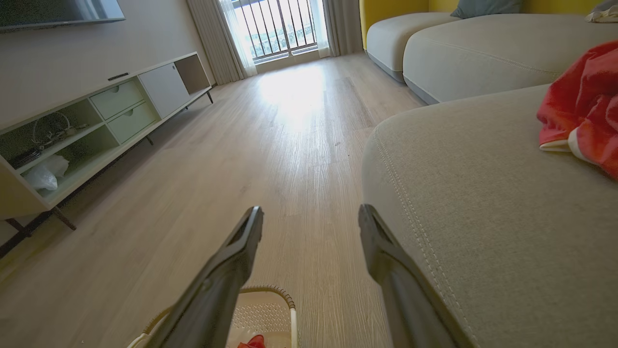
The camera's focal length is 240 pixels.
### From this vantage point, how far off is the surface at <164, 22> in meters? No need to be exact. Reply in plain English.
Roughly 2.33 m.

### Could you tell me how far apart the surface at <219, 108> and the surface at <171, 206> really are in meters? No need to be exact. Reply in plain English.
Close to 1.42 m.

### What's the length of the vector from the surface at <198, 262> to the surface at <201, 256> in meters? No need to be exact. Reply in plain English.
I get 0.02 m.

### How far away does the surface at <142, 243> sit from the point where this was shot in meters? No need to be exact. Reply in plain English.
0.88 m from the camera.

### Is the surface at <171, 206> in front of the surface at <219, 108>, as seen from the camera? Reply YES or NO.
YES

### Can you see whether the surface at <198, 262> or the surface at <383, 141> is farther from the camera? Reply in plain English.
Looks like the surface at <198, 262>.

